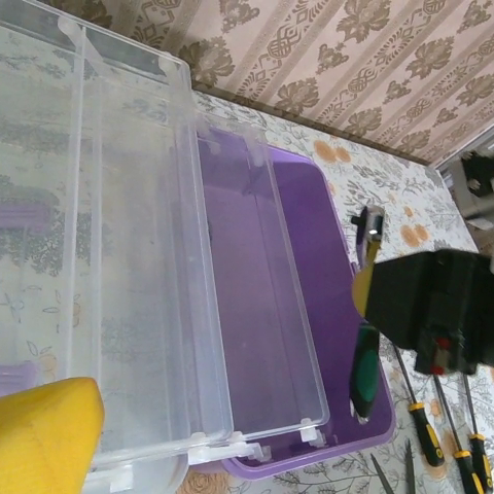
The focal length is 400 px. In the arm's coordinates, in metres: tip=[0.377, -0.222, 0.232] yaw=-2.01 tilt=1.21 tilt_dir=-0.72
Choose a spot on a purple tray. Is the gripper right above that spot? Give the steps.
Purple tray: pixel (314, 228)
Going straight down, the gripper lands at: (161, 455)
Offset right in the picture ≈ 0.138 m
Offset up in the picture ≈ 0.231 m
Picture right, in the arm's axes = (cos(yaw), sin(yaw)) = (cos(-2.01), sin(-2.01)) = (-0.425, -0.905)
Picture up, in the arm's axes = (-sin(yaw), cos(yaw)) = (0.905, -0.425)
Move = offset right · picture right + offset up · picture up = 0.138 · (-0.425, -0.905) + 0.231 · (0.905, -0.425) = (0.150, -0.223) m
Goal = tip + move = (0.377, -0.222) + (0.150, -0.223) = (0.527, -0.445) m
Length of the move = √(0.150² + (-0.223)²) = 0.269 m
Lined up (within 0.02 m)? 0.269 ≥ 0.02, so no
